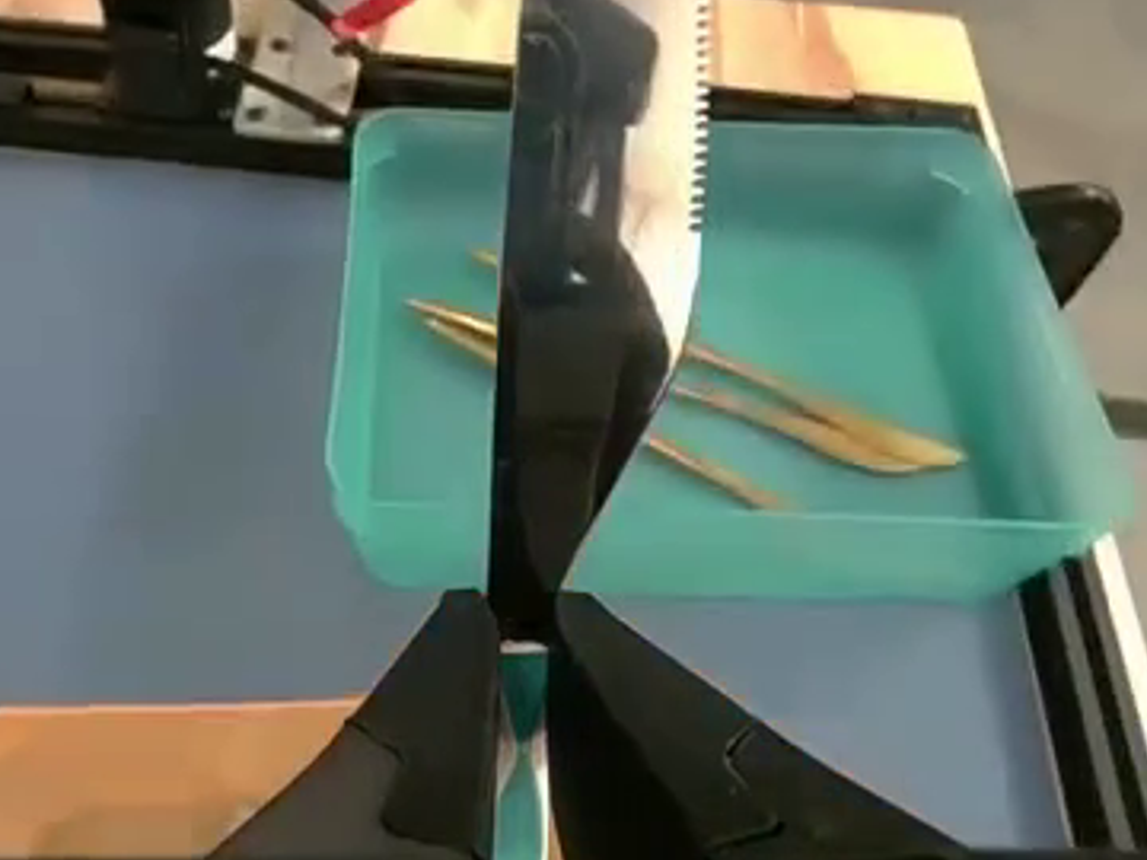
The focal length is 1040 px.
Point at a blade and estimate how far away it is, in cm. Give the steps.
Pixel: (613, 27)
Edge pixels: (500, 263), (694, 276)
Size in pixels = √((694 - 500)² + (276 - 263)²) = 194 px
Actual size ≈ 1.8 cm
Depth = focal length × actual size / size in pixels = 1040 × 1.8 / 194 = 9.6 cm
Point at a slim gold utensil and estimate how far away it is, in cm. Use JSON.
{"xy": [712, 473], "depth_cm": 39.9}
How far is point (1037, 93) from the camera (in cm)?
188.6
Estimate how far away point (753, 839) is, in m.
0.06
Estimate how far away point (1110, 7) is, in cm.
206.2
